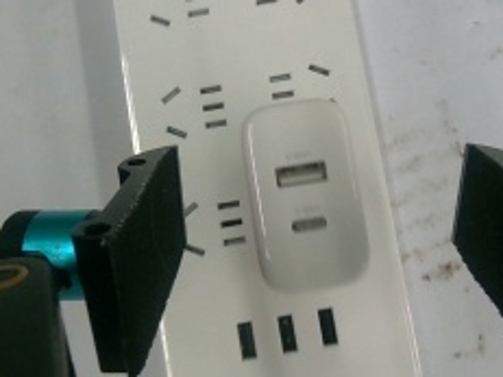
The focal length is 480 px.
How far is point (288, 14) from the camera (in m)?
0.172
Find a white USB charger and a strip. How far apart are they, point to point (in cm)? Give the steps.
White USB charger: at (308, 201), depth ≈ 16.5 cm
Strip: at (225, 33), depth ≈ 17.1 cm
Offset across the image ≈ 6.8 cm
Depth offset = 17.1 - 16.5 = 0.6 cm
Straight-line distance = √(offset across the image² + depth offset²) = √(6.8² + 0.6²) = 6.8 cm
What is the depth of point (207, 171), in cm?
16.7
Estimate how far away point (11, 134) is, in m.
0.200
